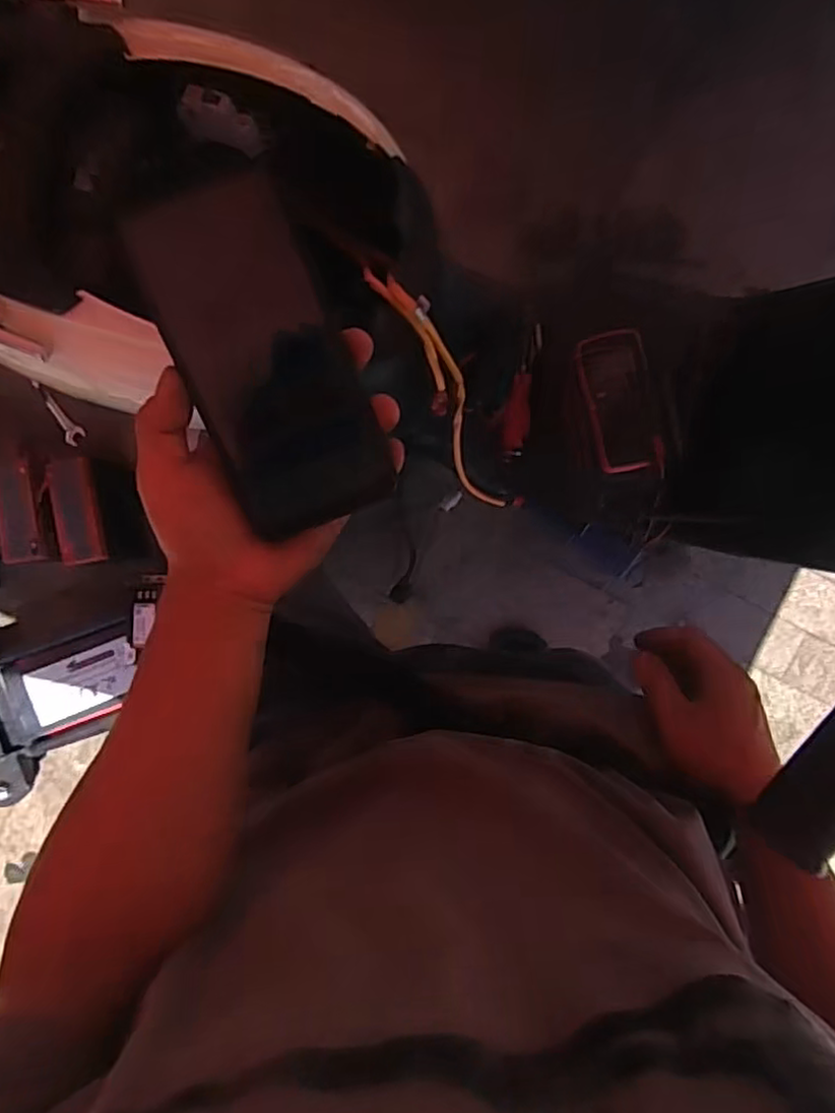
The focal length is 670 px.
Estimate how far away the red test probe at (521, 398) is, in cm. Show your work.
Edges: (531, 326), (512, 458)
Real span parallel to the image plane ≈ 18.9 cm
Span in the image = sqrt((531 - 512)^2 + (458 - 326)^2) = 133 px
Depth = focal length * real span / span in the image = 670 * 18.9 / 133 = 95.2 cm
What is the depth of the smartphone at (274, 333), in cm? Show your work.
Edges: (186, 189), (339, 519)
Real span parallel to the image plane ≈ 17.3 cm
Span in the image = sqrt((339 - 186)^2 + (519 - 189)^2) = 364 px
Depth = focal length * real span / span in the image = 670 * 17.3 / 364 = 31.8 cm
